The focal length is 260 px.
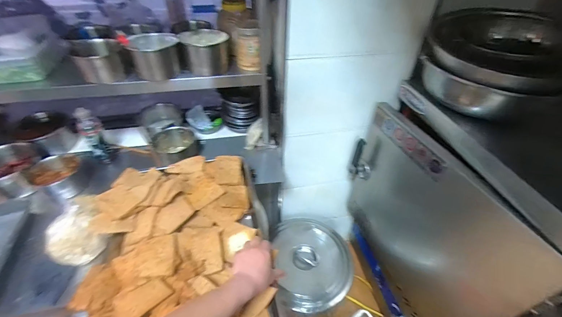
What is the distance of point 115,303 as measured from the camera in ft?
1.807

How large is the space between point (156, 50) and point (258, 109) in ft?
1.316

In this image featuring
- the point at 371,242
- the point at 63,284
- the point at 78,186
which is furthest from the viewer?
the point at 371,242

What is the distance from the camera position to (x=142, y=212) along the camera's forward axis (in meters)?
0.755

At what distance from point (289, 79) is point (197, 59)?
0.307 metres

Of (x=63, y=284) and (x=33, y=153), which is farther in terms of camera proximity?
(x=33, y=153)

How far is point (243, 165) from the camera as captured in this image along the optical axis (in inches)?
35.10

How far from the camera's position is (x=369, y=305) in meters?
1.390

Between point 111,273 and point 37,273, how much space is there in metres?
0.313

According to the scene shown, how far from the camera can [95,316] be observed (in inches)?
20.97

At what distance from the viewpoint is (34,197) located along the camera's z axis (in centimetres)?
92.1

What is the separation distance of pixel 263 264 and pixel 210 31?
75.2cm

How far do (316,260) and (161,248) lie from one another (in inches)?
28.86

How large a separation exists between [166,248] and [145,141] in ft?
2.394

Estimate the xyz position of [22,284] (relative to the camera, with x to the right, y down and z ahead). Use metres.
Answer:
(-0.703, 0.341, 0.720)

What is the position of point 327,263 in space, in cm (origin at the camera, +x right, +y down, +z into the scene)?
(20.5, 46.2, 116.2)

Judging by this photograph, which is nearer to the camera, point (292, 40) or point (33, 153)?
point (292, 40)

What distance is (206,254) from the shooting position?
0.660 m

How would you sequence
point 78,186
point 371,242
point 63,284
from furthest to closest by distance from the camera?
point 371,242
point 78,186
point 63,284

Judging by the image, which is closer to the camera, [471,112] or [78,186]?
[471,112]

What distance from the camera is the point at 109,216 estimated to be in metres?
0.733

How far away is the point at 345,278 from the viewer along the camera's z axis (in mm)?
1134

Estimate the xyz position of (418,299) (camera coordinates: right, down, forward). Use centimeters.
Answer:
(55.0, 56.3, 105.9)
